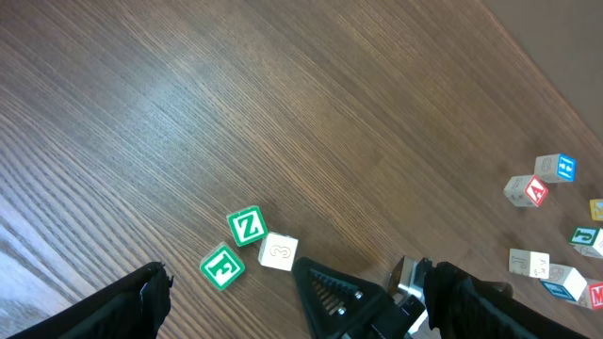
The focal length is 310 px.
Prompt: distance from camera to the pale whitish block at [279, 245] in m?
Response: 0.285

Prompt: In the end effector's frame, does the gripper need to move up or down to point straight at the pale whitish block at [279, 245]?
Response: down

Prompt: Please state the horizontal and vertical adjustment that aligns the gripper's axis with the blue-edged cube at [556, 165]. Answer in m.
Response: 0.327 to the right / 0.093 down

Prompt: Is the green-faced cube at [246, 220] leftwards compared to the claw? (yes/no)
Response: yes

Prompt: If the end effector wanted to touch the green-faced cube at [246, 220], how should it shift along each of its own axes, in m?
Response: 0.050 to the left / 0.092 down / 0.160 forward

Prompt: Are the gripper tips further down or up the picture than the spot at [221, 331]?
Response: up

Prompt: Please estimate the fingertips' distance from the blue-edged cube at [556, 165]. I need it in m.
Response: 0.442

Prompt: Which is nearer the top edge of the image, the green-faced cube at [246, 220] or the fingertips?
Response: the green-faced cube at [246, 220]

